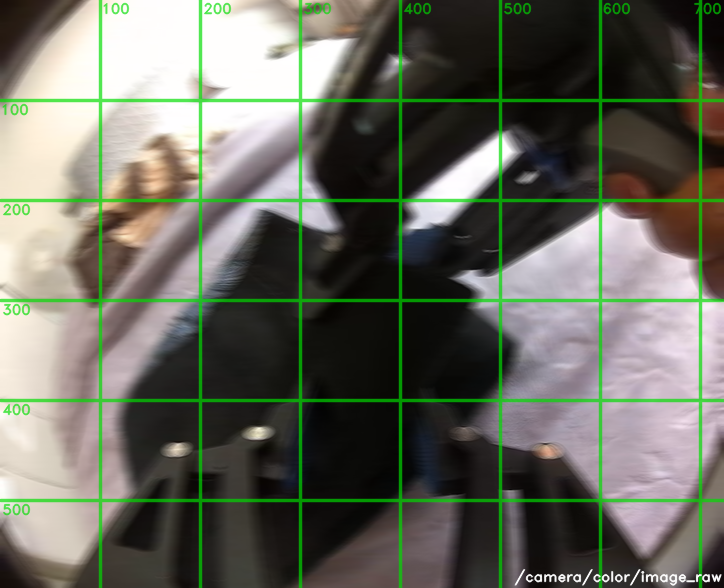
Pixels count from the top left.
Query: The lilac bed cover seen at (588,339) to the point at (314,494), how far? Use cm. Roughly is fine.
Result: Roughly 17cm in a straight line.
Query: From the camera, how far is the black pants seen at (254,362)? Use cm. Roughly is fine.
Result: The black pants seen at (254,362) sits about 13cm away.
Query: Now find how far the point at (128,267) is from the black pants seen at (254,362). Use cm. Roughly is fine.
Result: Just about 44cm.
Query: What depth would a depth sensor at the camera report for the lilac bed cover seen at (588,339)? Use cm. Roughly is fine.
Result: 12cm.
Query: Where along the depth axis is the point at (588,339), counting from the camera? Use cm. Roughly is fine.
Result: That's 12cm.
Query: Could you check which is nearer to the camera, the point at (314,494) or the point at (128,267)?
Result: The point at (314,494) is closer.
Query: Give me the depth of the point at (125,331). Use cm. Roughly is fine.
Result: The point at (125,331) sits about 33cm away.
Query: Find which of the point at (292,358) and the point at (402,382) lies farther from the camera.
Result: The point at (292,358), it's more distant.
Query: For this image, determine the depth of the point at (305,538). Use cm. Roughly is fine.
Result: Looks like 10cm.
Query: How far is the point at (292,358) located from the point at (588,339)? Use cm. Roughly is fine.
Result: Around 17cm, point to point.
